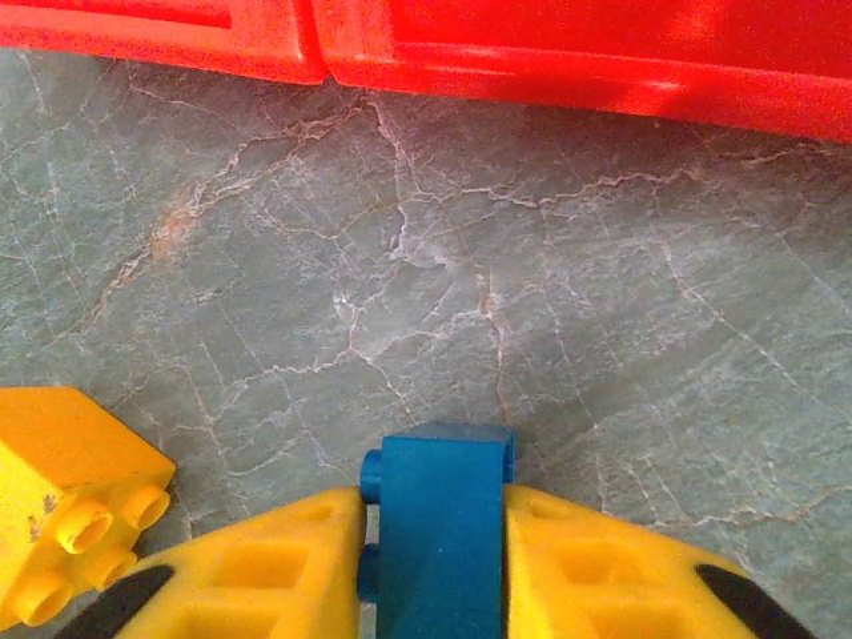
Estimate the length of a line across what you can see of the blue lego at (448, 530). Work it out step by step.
Actual size ≈ 1.9 cm
Endpoints: (380, 529), (502, 532)
Size in pixels = sqrt((502 - 380)^2 + (532 - 529)^2) = 122 px
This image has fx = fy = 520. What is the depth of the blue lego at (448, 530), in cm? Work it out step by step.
Depth = focal length * actual size / size in pixels = 520 * 1.9 / 122 = 8.1 cm
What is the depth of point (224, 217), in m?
0.131
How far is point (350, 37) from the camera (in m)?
0.089
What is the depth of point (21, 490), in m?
0.097
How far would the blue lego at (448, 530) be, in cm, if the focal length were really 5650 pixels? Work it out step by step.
Depth = focal length * actual size / size in pixels = 5650 * 1.9 / 122 = 88.0 cm
